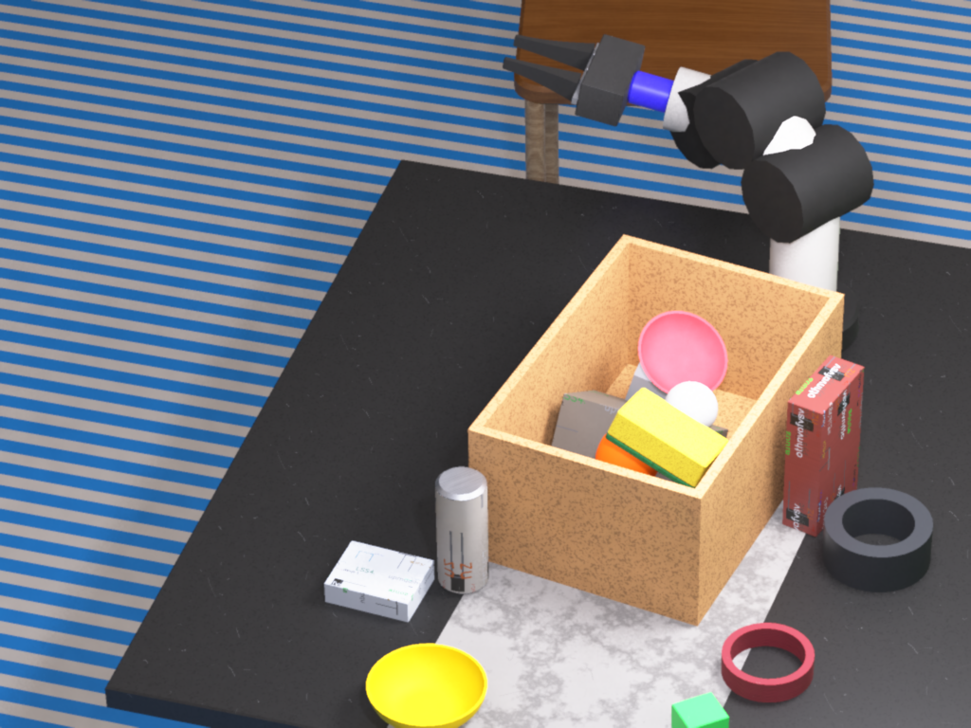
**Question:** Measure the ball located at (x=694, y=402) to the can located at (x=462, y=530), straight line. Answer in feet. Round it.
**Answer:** 1 ft.

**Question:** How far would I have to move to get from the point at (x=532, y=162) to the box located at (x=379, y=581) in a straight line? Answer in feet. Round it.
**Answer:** 5 ft.

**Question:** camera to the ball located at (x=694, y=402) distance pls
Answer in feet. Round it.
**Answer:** 12 ft.

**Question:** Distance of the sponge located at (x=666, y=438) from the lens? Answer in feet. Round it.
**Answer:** 12 ft.

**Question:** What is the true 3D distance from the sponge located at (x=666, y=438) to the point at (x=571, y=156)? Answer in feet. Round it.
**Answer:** 7 ft.

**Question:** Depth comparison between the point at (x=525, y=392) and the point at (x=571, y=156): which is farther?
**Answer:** The point at (x=571, y=156).

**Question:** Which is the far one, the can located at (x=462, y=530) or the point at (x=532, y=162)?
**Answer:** The point at (x=532, y=162).

